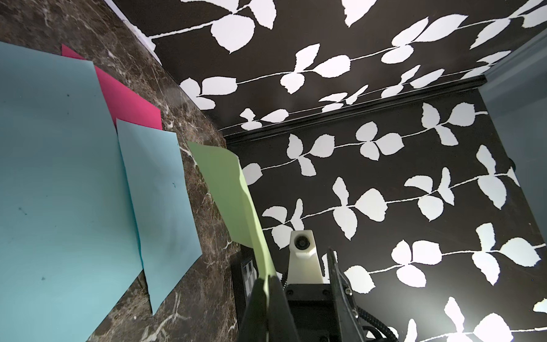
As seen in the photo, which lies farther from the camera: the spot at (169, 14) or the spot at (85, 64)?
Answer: The spot at (169, 14).
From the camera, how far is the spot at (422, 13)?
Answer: Approx. 43.2cm.
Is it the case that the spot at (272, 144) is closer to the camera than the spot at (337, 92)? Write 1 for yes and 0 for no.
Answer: 0
